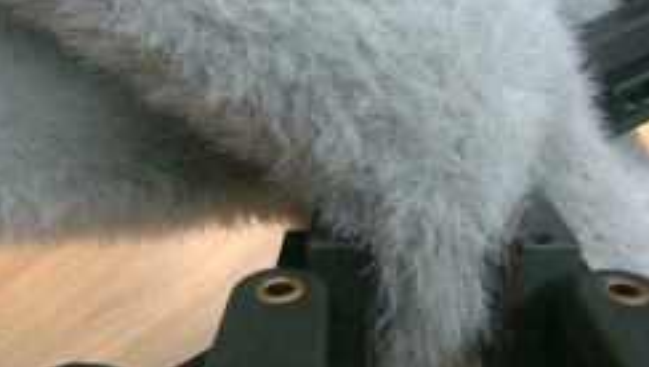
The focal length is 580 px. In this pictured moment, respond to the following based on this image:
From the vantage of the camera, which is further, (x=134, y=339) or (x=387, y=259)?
(x=134, y=339)

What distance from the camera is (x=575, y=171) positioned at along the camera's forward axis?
0.096m

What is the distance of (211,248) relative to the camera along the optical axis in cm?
29.4

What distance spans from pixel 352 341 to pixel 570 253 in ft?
0.109

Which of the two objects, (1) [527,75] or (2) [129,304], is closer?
(1) [527,75]

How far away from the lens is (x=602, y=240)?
10.1 centimetres

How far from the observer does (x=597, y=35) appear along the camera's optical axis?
115 millimetres

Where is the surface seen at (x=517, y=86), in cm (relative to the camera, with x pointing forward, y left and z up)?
(8.4, -2.9, 1.5)

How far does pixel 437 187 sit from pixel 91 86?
5.9cm

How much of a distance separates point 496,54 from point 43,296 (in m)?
0.244

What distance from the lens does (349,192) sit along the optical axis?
3.19 inches

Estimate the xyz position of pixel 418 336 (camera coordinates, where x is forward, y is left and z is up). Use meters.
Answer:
(0.083, -0.014, -0.022)

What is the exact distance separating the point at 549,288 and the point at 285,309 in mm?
36

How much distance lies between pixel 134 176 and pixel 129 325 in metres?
0.186

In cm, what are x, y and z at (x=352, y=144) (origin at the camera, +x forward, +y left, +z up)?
(7.9, -0.4, 0.5)

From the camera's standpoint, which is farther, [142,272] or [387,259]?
[142,272]

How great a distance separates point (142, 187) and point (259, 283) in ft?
0.106

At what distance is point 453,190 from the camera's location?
0.264 feet

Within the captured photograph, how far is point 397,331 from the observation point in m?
0.083

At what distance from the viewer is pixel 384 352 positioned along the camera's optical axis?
0.085 metres

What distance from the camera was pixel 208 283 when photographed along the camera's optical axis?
0.281 metres
